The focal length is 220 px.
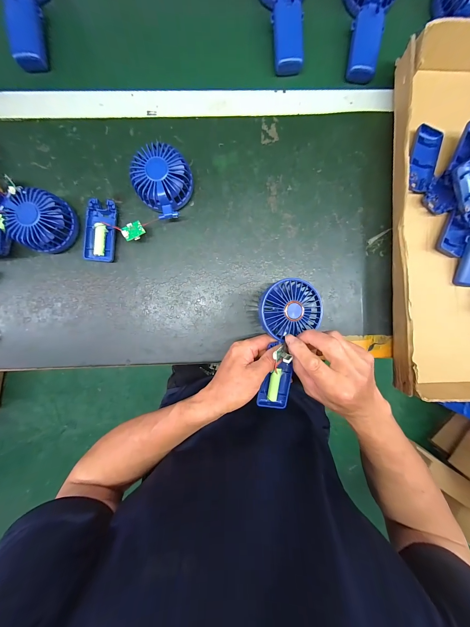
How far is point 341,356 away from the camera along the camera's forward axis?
0.812 ft

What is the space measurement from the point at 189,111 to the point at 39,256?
336 mm

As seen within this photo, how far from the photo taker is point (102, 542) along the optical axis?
219 millimetres

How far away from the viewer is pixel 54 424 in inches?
42.54

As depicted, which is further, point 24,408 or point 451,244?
point 24,408

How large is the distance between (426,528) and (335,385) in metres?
0.25

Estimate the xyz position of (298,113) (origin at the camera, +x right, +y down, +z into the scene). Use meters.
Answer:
(0.103, -0.324, 0.363)

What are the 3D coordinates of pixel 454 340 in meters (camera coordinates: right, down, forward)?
(0.388, 0.048, 0.393)

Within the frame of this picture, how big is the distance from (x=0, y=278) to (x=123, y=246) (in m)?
0.21

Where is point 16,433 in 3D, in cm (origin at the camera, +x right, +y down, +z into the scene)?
(-102.9, 56.6, 105.2)

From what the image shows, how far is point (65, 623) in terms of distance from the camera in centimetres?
16.0

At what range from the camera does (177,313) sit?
0.36 m

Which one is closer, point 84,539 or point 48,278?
point 84,539

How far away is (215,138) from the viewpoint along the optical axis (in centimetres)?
36.0

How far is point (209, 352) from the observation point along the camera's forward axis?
0.36 meters

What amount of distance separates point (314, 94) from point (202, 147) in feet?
0.67

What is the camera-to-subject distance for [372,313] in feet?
1.21

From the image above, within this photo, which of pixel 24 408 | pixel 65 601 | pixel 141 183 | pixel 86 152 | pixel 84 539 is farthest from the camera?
pixel 24 408

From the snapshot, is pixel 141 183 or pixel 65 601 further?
pixel 141 183

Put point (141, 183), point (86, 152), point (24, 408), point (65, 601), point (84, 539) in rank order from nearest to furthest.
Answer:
point (65, 601) → point (84, 539) → point (141, 183) → point (86, 152) → point (24, 408)

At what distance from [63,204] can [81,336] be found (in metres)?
0.20

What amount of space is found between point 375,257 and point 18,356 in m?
0.60

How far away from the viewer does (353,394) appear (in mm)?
250
